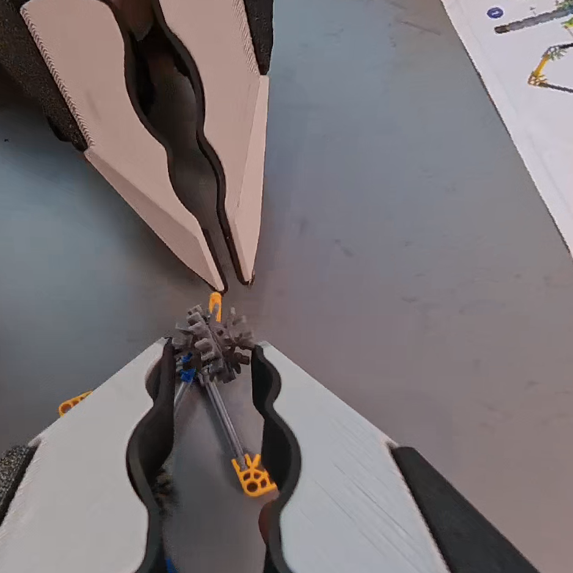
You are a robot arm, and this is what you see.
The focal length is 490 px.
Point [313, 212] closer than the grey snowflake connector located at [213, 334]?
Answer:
No.
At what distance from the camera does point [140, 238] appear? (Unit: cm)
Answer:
Around 21.5 centimeters.
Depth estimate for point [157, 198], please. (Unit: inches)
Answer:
Roughly 6.6 inches from the viewpoint.
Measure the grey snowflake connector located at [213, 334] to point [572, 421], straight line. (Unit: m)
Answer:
The distance is about 0.128 meters.
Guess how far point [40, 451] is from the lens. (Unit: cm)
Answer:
Roughly 8.3 centimeters.
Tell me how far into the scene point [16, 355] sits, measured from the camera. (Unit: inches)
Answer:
Estimated at 7.3 inches.
